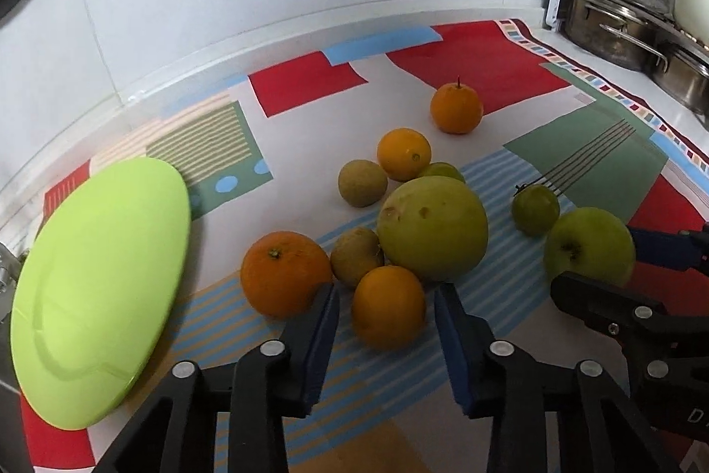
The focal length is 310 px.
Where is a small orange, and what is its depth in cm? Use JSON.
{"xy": [389, 307], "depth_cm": 11.0}
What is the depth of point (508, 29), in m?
0.395
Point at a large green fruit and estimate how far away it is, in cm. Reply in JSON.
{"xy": [434, 229], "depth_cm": 11.8}
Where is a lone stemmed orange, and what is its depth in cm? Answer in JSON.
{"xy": [456, 109], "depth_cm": 20.9}
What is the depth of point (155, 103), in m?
0.242
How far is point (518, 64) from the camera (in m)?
0.323
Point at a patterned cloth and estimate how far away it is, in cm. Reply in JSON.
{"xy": [490, 64], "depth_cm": 31.6}
